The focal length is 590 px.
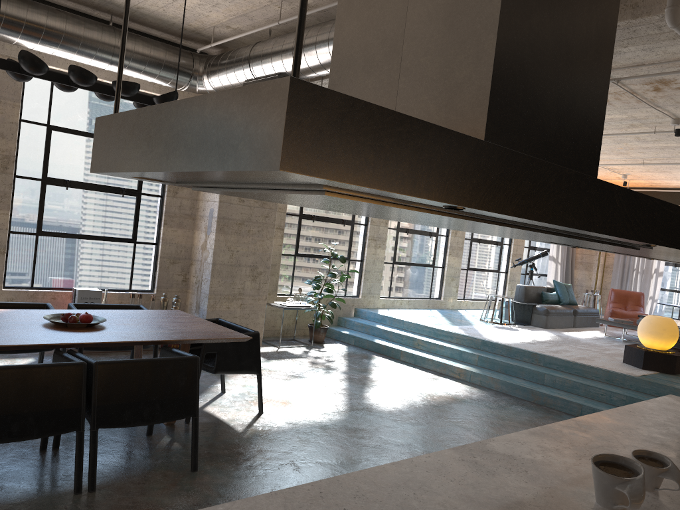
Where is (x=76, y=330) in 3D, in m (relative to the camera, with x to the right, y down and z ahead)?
(-1.89, 0.54, 4.21)

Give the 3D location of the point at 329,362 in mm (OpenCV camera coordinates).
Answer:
(-134, 1396, 7666)

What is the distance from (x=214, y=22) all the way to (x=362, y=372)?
14.4ft

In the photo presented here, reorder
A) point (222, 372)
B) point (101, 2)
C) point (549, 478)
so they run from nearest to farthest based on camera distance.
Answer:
1. point (549, 478)
2. point (222, 372)
3. point (101, 2)

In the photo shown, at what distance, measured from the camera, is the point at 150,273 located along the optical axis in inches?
303

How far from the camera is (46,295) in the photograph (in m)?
6.83

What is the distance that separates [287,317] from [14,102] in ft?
15.3

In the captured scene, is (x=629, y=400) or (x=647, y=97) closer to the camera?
(x=629, y=400)

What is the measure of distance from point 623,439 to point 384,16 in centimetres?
209

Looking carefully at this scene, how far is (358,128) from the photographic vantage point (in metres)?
0.63

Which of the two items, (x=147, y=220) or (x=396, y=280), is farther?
(x=396, y=280)

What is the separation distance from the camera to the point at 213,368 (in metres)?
4.90

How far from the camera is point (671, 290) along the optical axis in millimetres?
13772

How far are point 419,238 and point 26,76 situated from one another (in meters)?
7.94

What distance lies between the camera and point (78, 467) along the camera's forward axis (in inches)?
134

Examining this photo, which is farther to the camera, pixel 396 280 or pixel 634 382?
pixel 396 280

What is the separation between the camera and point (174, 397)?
12.5ft

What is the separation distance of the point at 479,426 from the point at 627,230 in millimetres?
4880

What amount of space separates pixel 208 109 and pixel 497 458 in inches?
68.4

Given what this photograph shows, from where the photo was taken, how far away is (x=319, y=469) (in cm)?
415

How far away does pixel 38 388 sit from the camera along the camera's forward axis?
329cm

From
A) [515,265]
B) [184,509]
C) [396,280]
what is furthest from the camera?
[515,265]

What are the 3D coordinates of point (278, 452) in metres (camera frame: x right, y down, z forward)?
(-0.46, 1.46, 4.36)
